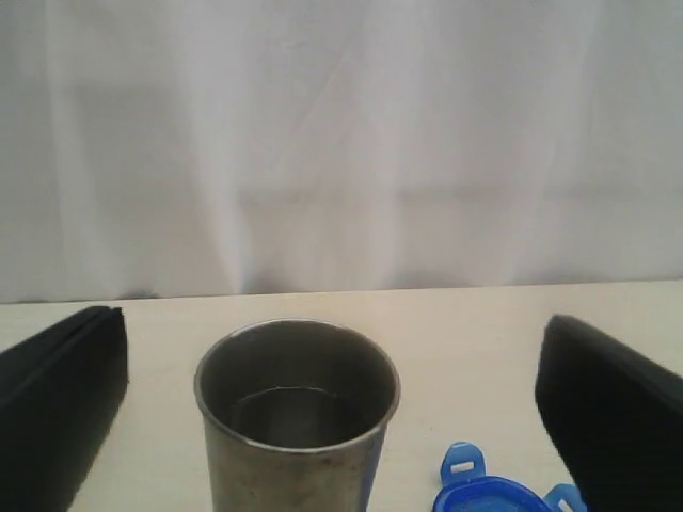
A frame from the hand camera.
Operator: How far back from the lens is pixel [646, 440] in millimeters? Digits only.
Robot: 84
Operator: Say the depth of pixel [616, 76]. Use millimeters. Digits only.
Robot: 575
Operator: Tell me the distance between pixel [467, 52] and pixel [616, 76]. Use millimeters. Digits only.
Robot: 176
